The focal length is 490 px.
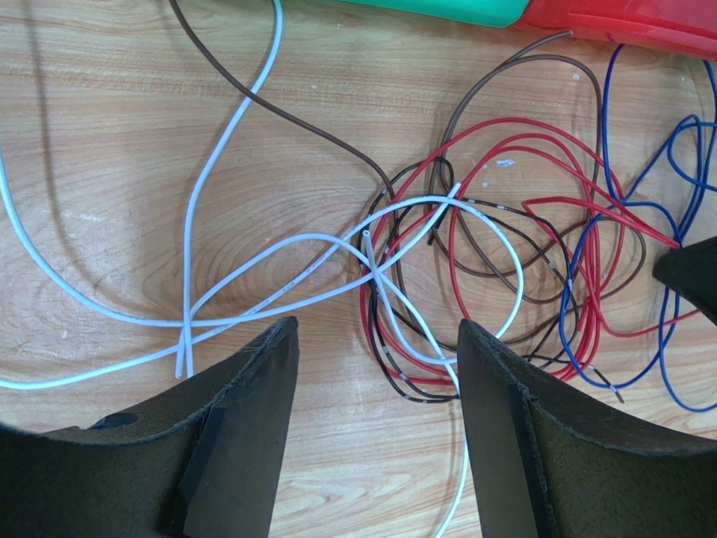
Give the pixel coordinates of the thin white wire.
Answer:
[187, 246]

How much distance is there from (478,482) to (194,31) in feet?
0.516

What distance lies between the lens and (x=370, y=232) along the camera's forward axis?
0.599 feet

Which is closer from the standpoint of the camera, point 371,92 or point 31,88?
point 31,88

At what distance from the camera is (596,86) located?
0.214 metres

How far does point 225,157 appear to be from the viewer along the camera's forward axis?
163mm

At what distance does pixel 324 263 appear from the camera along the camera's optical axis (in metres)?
0.178

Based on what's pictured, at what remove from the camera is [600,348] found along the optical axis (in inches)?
9.03

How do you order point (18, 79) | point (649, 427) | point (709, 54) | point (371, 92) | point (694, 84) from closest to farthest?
point (649, 427) < point (18, 79) < point (371, 92) < point (709, 54) < point (694, 84)

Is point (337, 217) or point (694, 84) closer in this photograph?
point (337, 217)

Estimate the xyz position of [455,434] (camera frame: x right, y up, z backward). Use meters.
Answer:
(0.042, -0.071, -0.205)

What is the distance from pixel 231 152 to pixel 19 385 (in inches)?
3.75

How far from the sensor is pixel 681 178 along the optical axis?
238 millimetres

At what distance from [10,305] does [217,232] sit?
0.063m

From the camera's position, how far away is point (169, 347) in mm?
162

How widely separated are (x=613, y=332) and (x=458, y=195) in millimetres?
110

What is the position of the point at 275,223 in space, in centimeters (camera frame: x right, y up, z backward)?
(-2.9, 1.6, -17.1)

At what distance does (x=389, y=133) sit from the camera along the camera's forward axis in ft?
0.598
